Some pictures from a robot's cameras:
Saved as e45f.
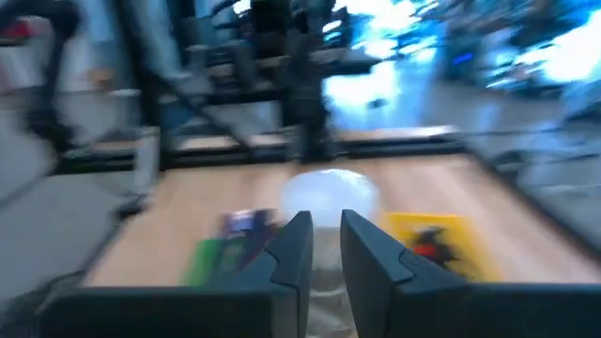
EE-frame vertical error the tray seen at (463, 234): Down: 17.4 cm
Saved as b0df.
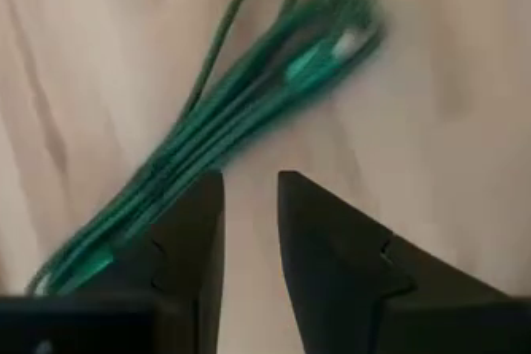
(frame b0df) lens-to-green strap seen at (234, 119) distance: 18.1 cm
